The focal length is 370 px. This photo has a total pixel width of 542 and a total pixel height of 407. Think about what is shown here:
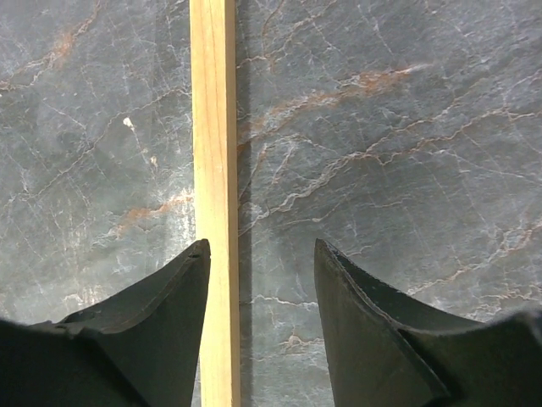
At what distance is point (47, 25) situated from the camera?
0.195 meters

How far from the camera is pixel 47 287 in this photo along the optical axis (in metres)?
0.216

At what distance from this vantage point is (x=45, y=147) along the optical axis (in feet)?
0.671

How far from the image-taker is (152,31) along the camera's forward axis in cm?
18.3

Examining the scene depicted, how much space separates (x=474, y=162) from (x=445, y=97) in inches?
1.23

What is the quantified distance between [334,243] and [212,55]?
10.6cm

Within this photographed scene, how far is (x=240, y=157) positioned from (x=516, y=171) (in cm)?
12.3

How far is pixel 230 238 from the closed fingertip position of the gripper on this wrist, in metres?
0.035

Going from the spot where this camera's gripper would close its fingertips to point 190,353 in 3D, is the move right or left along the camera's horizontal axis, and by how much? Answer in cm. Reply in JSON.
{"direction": "left", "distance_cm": 2.0}

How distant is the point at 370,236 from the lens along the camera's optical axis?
173 millimetres

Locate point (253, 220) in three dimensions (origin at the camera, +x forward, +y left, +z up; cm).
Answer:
(18.4, 0.9, -0.9)

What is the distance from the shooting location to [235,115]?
6.99 inches

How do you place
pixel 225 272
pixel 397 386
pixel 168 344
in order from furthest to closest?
pixel 225 272 > pixel 168 344 > pixel 397 386

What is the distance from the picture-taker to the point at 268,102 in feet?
0.576

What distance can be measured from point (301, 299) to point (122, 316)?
122mm

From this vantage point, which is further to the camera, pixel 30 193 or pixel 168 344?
pixel 30 193

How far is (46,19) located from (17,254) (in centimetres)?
13.7

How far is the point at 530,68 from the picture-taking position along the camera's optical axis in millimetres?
151

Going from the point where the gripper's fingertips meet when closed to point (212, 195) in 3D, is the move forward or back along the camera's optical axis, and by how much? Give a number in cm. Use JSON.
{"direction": "forward", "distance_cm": 2.8}

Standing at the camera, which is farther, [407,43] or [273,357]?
[273,357]

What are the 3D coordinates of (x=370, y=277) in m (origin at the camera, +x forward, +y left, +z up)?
(0.102, -0.028, -0.021)

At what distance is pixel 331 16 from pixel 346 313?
0.134m

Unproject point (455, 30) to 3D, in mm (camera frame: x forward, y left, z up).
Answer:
(155, -78, 73)

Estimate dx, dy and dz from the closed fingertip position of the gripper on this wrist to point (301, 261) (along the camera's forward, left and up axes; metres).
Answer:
(0.032, -0.019, -0.011)

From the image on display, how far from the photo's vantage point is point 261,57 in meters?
0.174

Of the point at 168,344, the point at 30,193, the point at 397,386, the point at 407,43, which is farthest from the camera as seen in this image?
the point at 30,193

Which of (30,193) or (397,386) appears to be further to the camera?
(30,193)
